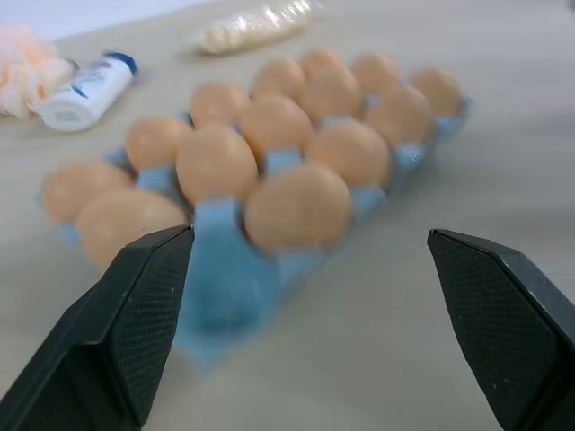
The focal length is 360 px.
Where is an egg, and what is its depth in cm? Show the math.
Location: (76, 183)
Edges: (43, 207), (114, 165)
Size in pixels = sqrt((114 - 43)^2 + (207 - 165)^2) = 82 px
Real size: about 3.9 cm
Depth = focal length * real size / size in pixels = 360 * 3.9 / 82 = 17.1 cm
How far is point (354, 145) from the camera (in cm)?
17.0
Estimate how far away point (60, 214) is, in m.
0.172
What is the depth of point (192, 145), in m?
0.173
